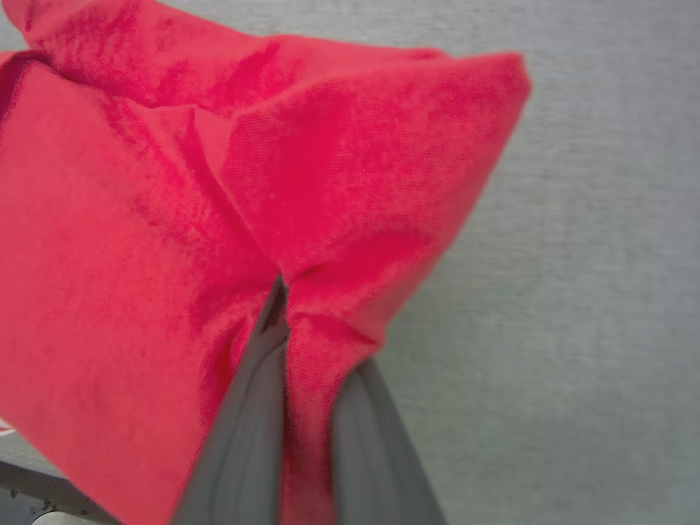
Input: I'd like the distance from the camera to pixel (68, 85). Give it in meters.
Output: approximately 0.122 m
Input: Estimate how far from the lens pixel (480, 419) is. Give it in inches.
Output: approximately 5.6 in
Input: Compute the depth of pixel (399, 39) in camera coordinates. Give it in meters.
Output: approximately 0.149 m
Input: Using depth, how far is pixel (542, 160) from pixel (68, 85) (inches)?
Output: approximately 7.2 in
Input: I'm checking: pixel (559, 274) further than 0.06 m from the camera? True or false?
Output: true
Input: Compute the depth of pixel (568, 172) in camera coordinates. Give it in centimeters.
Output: approximately 14.4 cm
